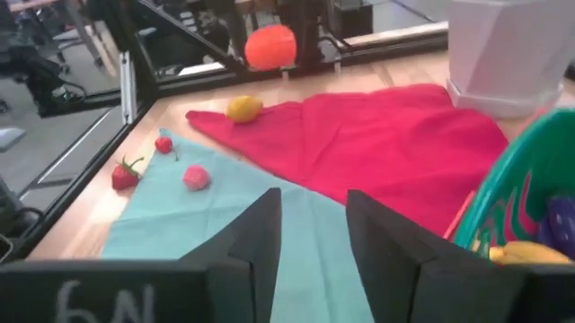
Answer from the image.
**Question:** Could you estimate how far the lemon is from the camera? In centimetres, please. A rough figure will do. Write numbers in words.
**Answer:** Forty-six centimetres

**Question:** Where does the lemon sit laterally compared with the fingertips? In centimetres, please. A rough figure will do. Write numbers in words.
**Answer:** Left eight centimetres

